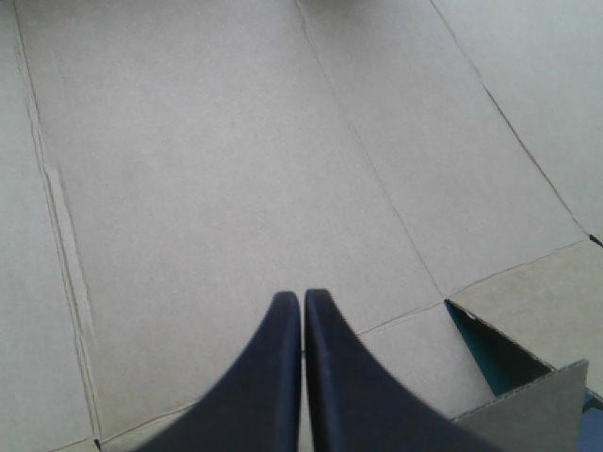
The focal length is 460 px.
What's the camera's distance to pixel 254,427, in cm? Roughly is fine. Tell me briefly.
Answer:
Somewhere near 6 centimeters.
Is pixel 336,402 less than 3 centimeters away from where the picture was taken? Reply YES or NO.
Answer:
NO
Please tell me the depth of pixel 311,303 as seen from the camera. Answer in cm. Roughly is fine. Tell me briefly.
Answer:
The depth is 11 centimeters.
Tell me the distance from the camera to pixel 235,402. Answer in cm. Roughly is fine. Tell me briefly.
Answer:
Looks like 7 centimeters.
What distance separates pixel 275,383 from the camera, in cm? Roughly is fine. Tell me briefly.
Answer:
Maybe 8 centimeters.
